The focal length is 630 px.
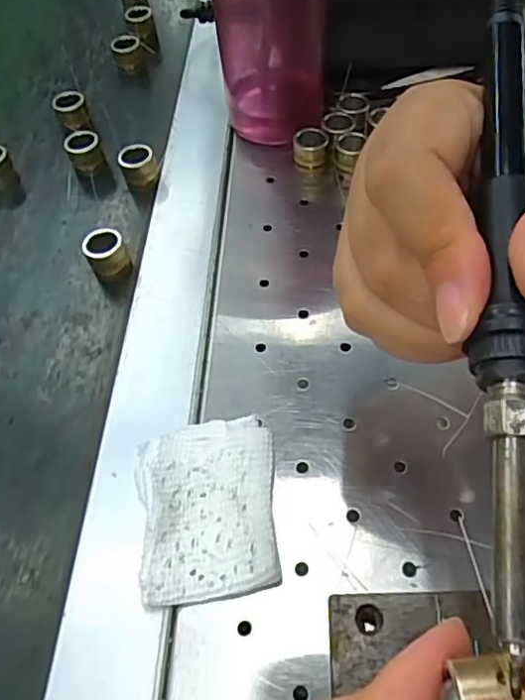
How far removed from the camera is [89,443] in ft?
0.904

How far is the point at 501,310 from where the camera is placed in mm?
140

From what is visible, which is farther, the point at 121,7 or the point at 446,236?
the point at 121,7

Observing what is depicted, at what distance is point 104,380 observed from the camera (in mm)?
292

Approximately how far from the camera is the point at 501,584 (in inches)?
5.03

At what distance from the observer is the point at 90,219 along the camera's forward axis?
1.172 feet

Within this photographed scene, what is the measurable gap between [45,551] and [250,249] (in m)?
0.168

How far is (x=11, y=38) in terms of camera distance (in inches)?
20.00

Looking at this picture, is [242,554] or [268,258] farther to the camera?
[268,258]

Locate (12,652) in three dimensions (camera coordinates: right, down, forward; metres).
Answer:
(-0.087, 0.105, 0.233)

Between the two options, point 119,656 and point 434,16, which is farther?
point 434,16

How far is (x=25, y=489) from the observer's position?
269 mm

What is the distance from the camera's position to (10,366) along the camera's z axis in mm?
301

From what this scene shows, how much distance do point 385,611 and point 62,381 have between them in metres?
0.172

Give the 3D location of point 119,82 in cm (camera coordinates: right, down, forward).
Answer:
(-10.3, -19.5, 45.0)

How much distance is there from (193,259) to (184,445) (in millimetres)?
107

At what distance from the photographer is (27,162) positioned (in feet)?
1.297

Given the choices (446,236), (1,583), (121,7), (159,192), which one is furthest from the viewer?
(121,7)

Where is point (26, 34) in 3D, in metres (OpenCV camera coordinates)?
(-0.193, -0.260, 0.508)

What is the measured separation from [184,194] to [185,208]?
1.3 centimetres

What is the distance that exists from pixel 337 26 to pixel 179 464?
0.925ft

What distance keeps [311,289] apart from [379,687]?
0.651 feet

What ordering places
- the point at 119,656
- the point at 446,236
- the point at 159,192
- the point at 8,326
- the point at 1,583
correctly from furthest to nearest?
the point at 159,192, the point at 8,326, the point at 1,583, the point at 119,656, the point at 446,236
